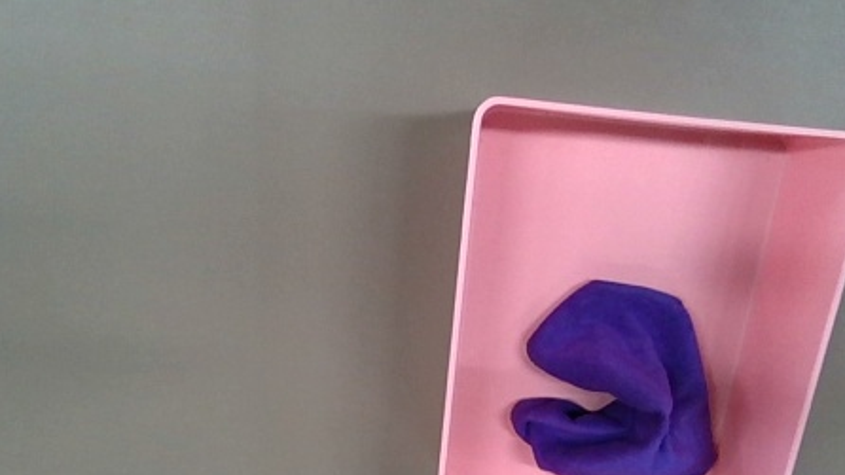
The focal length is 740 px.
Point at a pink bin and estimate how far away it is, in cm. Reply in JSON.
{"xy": [736, 218], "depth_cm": 53.7}
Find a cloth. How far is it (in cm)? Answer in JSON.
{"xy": [614, 339], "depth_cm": 54.9}
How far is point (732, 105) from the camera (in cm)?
51.0
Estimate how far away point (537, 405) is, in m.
0.573
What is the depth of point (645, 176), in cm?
52.7
